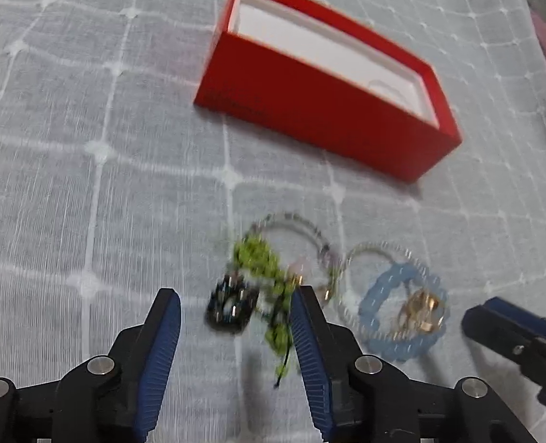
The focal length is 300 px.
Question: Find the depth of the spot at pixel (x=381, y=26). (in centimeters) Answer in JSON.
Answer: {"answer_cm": 40.0}

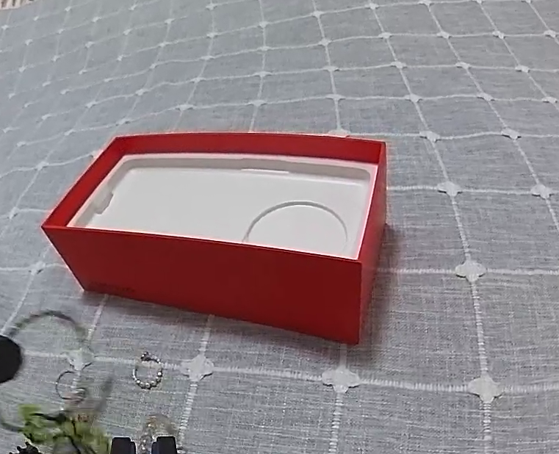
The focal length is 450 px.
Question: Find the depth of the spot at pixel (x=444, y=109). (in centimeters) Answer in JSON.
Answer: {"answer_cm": 37.3}

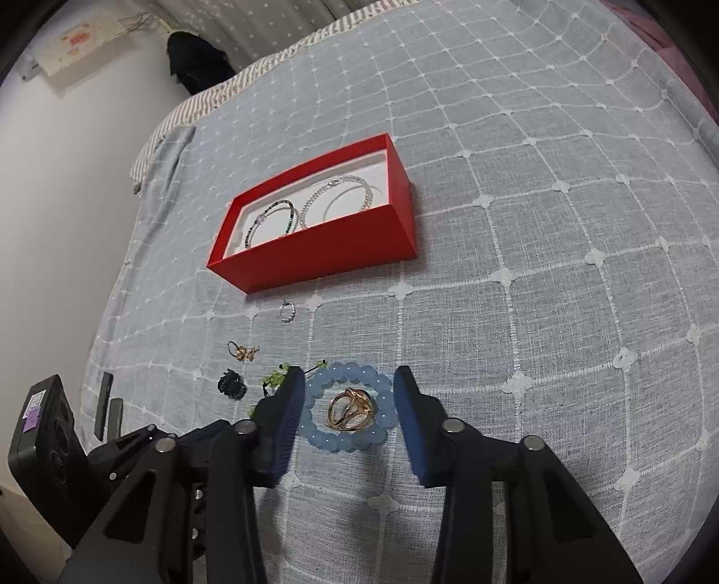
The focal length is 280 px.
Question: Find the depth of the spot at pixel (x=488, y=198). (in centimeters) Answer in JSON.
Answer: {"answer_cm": 18.8}

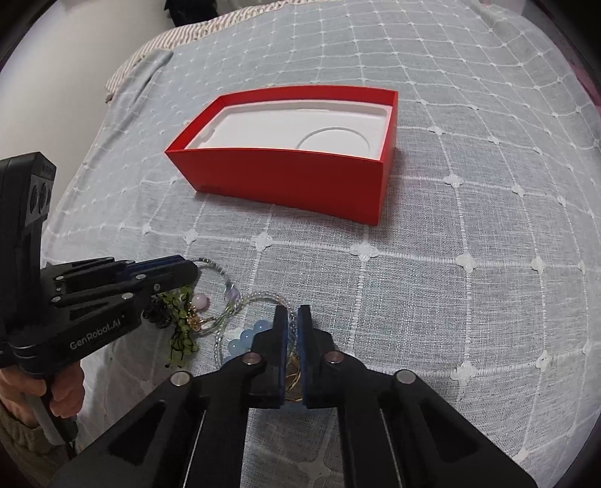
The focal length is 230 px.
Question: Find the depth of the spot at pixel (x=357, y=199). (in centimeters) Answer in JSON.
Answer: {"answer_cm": 13.3}

